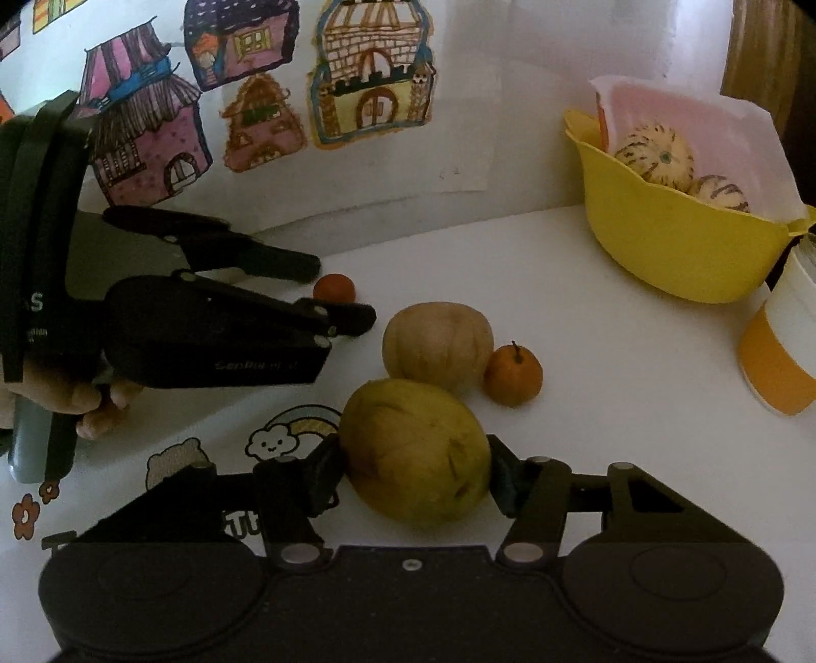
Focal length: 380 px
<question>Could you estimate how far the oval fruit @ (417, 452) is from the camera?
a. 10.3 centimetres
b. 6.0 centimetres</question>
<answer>a. 10.3 centimetres</answer>
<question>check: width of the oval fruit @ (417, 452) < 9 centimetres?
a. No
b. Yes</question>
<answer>b. Yes</answer>
